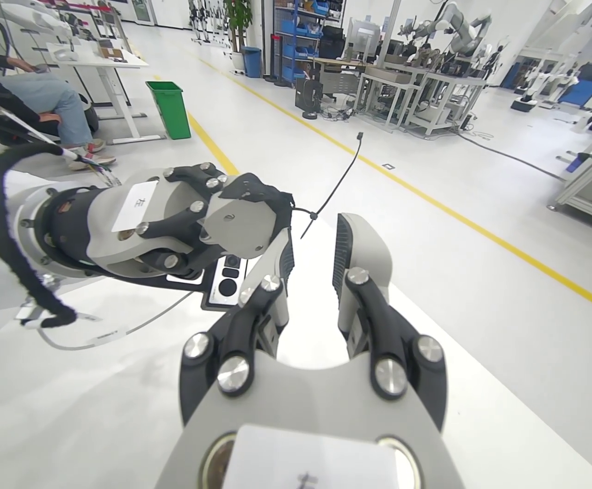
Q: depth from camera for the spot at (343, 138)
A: 290.9 centimetres
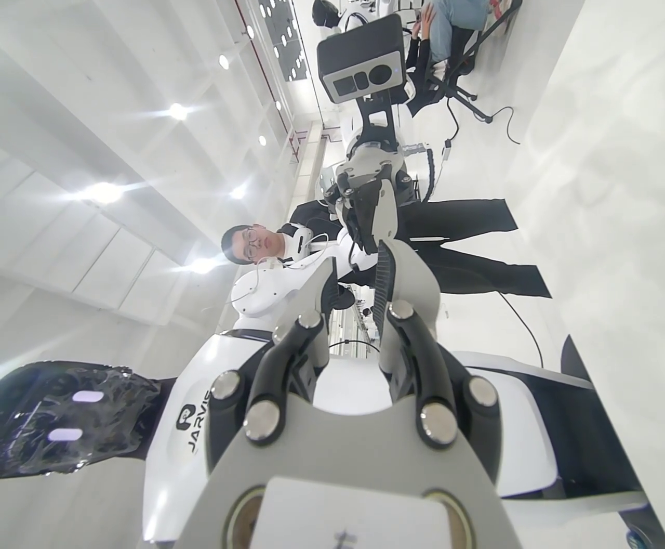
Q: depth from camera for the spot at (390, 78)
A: 20.2 centimetres
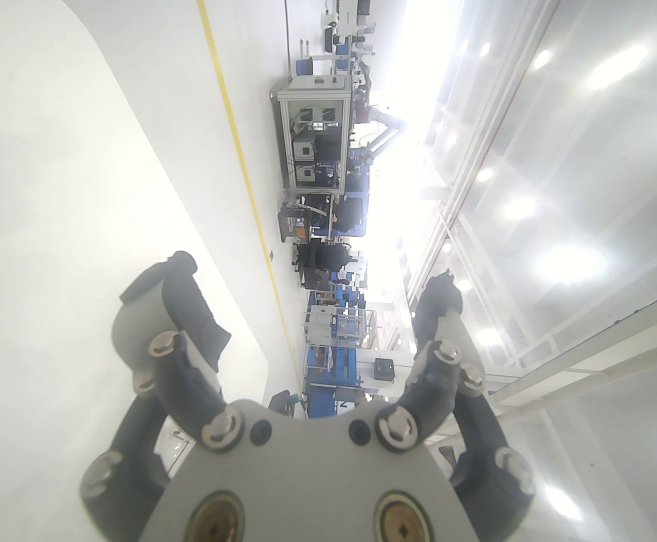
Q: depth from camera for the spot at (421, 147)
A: 701.0 centimetres
